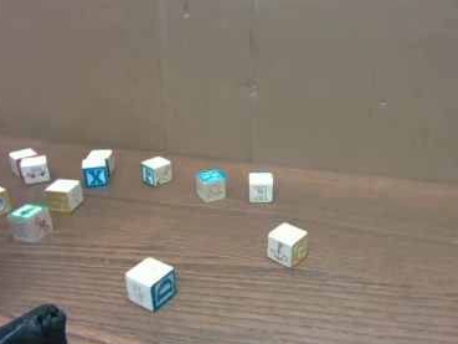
Query: To move the pale cube at pixel (29, 221) onto the spot of the block at pixel (150, 282) by the shortest path, which way does it go in the image, right or left?
Result: Right
Query: If y grows downward from the top of the photo, does the block at pixel (150, 282) have a bigger y than the pale cube at pixel (29, 221)?
Result: Yes
Query: Sliding the pale cube at pixel (29, 221) straight sideways out of the frame, which way is the longer trip, right or left?
Result: Right
